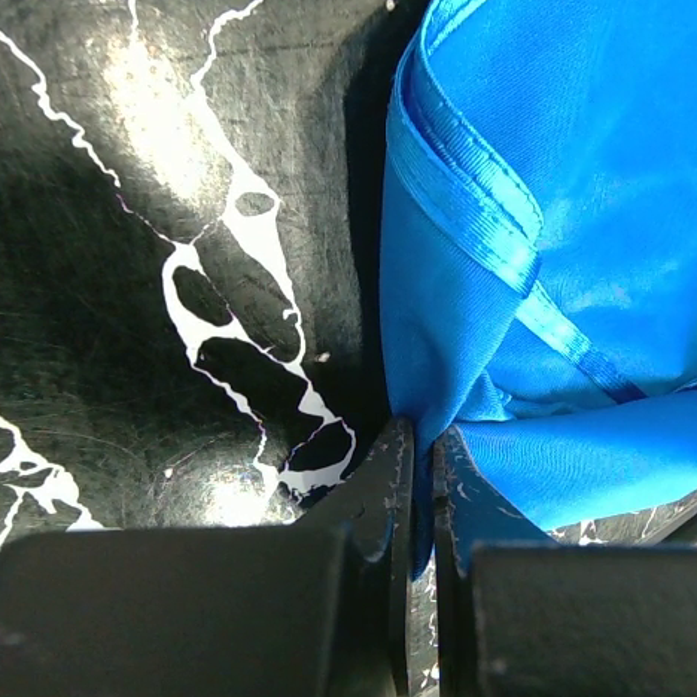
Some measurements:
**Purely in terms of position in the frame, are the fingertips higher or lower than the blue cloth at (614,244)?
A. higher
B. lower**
B. lower

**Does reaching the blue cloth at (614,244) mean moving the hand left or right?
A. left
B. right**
B. right

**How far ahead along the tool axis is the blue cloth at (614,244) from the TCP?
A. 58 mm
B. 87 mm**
A. 58 mm

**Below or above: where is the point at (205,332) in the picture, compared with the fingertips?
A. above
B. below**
A. above

